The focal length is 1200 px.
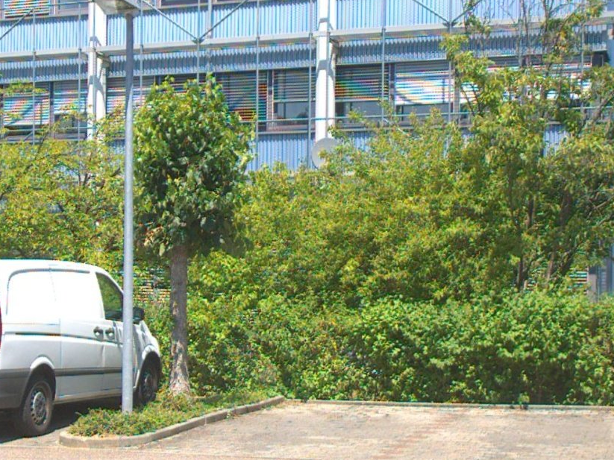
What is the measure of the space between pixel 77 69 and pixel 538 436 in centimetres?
2089

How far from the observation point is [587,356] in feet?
51.8

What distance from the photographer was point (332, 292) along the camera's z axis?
19.1 meters

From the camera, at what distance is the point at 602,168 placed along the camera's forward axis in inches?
655

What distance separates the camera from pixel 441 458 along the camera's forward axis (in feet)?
36.3

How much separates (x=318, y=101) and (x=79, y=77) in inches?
259

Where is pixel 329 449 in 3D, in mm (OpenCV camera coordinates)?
(218, 2048, 11731)

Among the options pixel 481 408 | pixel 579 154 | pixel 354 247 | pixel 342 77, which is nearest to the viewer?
pixel 481 408

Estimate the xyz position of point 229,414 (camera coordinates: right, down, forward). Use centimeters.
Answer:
(-93, 210, 1433)

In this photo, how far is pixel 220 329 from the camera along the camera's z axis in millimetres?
17259

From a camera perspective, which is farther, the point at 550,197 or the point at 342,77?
the point at 342,77

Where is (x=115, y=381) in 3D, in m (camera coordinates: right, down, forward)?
(-2.42, 1.82, 15.01)

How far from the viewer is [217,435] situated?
12.8m

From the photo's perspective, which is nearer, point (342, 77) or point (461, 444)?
point (461, 444)

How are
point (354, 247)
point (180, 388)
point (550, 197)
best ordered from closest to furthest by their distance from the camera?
point (180, 388) < point (354, 247) < point (550, 197)

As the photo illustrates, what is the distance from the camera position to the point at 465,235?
18.1 meters

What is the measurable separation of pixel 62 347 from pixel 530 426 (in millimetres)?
5299

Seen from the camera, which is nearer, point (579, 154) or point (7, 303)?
point (7, 303)

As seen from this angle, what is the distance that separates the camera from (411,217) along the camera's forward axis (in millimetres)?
17798

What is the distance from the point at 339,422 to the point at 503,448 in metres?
2.70

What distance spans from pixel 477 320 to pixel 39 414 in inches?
240

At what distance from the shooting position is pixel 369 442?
12277 millimetres

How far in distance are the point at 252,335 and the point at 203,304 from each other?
94 centimetres
